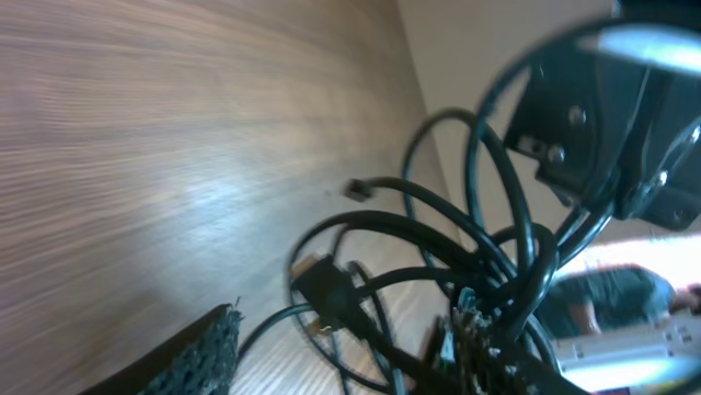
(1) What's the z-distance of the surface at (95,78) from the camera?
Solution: approximately 20.2 centimetres
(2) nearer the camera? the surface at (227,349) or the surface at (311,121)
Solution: the surface at (227,349)
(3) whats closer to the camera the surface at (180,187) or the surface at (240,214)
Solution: the surface at (180,187)
